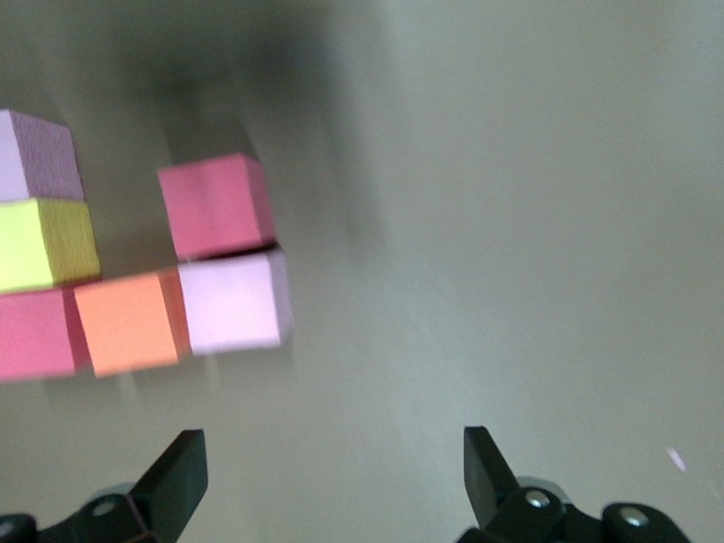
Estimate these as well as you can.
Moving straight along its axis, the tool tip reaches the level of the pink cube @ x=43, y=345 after 14.4 centimetres.
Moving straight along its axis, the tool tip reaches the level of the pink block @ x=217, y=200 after 14.7 centimetres.
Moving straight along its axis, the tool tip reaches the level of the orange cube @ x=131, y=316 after 14.2 centimetres.
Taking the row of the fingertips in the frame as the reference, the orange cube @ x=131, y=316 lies above it.
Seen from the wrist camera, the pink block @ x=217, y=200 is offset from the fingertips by 8.8 centimetres to the left.
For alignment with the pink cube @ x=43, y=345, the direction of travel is left.
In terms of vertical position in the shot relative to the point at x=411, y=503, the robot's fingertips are further up.
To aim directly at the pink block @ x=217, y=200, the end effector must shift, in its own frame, up.
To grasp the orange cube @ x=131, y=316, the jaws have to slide left.
